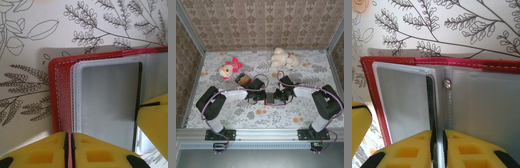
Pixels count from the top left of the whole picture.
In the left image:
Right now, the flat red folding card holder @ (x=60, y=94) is 28mm from the gripper tips.
